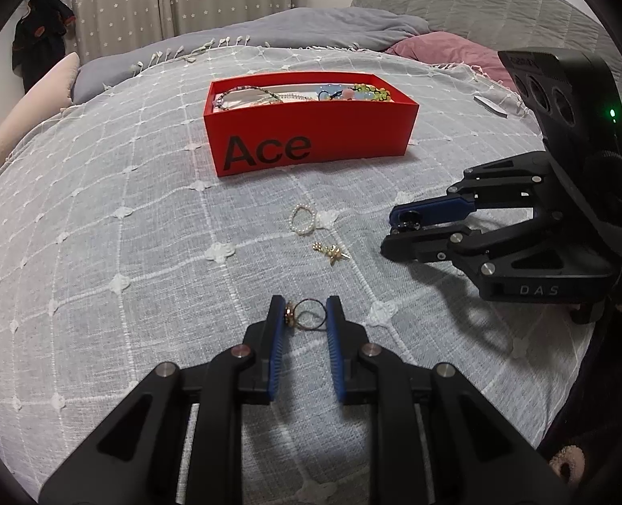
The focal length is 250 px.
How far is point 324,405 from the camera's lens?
9.7 centimetres

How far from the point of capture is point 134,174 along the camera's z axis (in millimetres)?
184

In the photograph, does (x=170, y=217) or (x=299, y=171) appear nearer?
(x=170, y=217)

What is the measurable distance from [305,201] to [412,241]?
7.7 cm

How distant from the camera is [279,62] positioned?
0.47m

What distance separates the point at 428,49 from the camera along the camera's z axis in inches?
22.97

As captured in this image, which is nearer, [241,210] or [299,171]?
[241,210]

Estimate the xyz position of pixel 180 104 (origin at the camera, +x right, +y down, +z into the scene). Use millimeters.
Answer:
(-193, -219, 283)

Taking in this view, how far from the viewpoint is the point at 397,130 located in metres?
0.19

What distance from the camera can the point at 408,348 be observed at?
0.11 metres

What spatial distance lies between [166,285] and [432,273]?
16.0cm

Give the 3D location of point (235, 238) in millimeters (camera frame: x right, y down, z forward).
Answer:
(-46, -8, 148)

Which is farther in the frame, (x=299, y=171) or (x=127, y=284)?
(x=299, y=171)

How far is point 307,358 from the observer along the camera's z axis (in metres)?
0.11

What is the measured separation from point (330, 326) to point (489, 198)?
13.1 centimetres

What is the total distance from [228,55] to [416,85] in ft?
1.70

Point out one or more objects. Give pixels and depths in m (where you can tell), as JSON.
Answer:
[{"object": "gold ring", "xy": [305, 310]}, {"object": "gold earring", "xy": [333, 252], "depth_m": 0.146}, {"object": "white grid cover", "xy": [114, 270], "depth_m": 0.126}]

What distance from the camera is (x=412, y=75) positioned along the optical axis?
1.483ft
